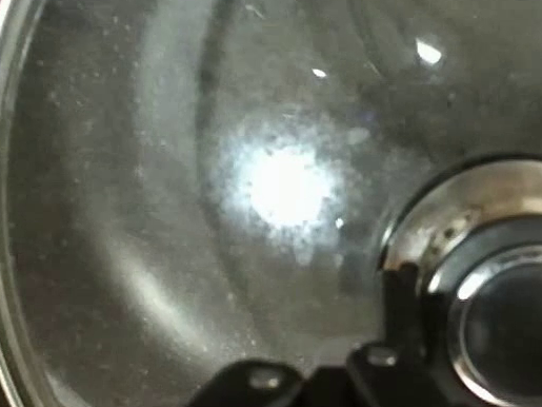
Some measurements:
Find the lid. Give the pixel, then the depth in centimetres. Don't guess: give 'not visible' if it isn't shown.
x=296, y=56, 25.1 centimeters

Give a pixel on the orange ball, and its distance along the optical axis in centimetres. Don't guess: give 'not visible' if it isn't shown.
not visible

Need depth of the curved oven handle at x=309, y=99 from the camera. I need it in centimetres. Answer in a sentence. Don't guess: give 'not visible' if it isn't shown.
not visible

